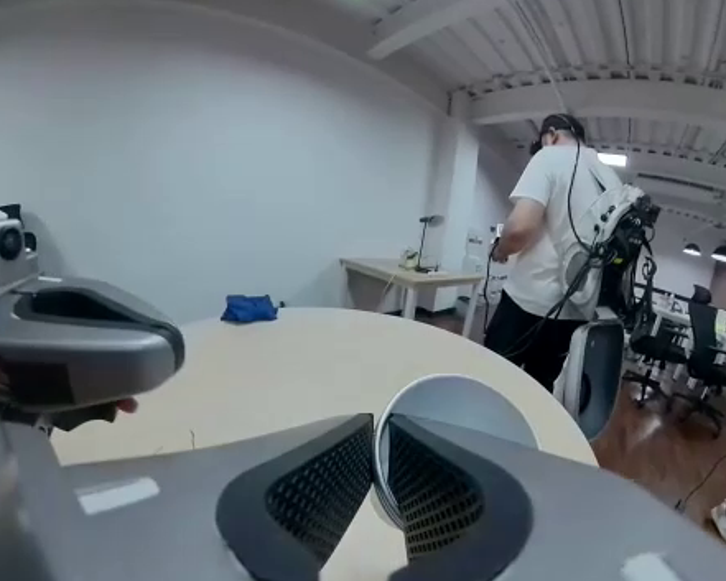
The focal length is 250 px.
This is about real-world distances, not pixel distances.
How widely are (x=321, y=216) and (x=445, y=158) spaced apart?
1.73 m

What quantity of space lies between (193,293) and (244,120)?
1.35 metres

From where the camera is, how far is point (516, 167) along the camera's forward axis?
3843 mm

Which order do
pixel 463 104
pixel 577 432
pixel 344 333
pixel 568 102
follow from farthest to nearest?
pixel 463 104, pixel 568 102, pixel 344 333, pixel 577 432

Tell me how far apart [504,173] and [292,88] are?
3.63 m

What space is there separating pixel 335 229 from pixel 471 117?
2319 mm

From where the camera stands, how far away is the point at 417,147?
8.372ft

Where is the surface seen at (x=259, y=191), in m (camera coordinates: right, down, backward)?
(-0.816, -0.771, -1.827)

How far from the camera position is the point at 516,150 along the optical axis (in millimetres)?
3709

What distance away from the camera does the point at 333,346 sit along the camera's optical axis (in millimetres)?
636

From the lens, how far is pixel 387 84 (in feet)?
7.01

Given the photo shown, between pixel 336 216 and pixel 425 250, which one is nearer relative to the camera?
pixel 336 216

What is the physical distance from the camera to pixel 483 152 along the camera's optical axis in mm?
3250

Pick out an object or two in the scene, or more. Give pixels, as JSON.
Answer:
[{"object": "cup", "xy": [460, 409]}]

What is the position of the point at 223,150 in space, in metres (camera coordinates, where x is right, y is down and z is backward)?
(-1.037, -1.024, -1.591)

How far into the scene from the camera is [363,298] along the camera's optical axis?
8.684ft

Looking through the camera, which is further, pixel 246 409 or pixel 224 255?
pixel 224 255

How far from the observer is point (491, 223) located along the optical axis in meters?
3.74
